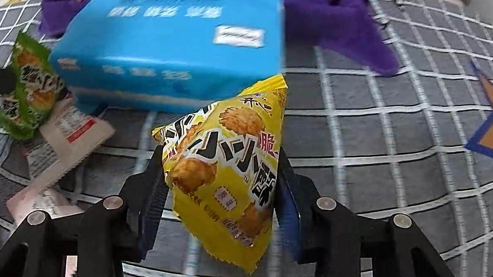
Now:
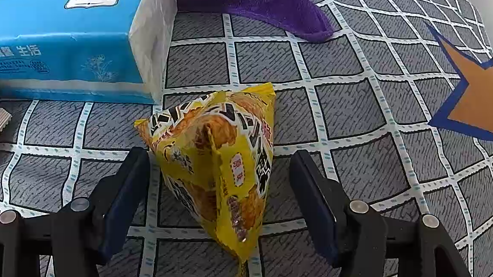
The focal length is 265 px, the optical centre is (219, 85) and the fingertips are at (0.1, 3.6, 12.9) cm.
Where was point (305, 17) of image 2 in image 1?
[380, 55]
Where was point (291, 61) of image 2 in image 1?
[370, 92]
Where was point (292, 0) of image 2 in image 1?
[371, 40]
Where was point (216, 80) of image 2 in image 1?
[316, 105]
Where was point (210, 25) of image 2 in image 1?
[304, 55]
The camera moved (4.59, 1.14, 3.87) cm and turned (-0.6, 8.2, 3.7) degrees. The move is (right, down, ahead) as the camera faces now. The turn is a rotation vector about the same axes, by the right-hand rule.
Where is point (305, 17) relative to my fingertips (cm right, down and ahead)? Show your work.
Same point in image 1: (380, 55)
Lens distortion: too large to triangulate
Depth ~ 17.1 cm
Right of the camera ~ 5.9 cm
Down from the camera ~ -4.7 cm
Offset = (right, down, depth) - fingertips = (5.9, -4.7, 17.1) - (0.1, 3.6, 12.9) = (5.8, -8.3, 4.2) cm
If I closed now, would that point be between the fingertips? no
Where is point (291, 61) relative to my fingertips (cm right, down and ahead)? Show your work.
Same point in image 1: (370, 92)
Lens distortion: too large to triangulate
Depth ~ 15.9 cm
Right of the camera ~ 4.5 cm
Down from the camera ~ -1.5 cm
Offset = (right, down, depth) - fingertips = (4.5, -1.5, 15.9) - (0.1, 3.6, 12.9) = (4.4, -5.1, 3.0) cm
If I closed now, would that point be between the fingertips? no
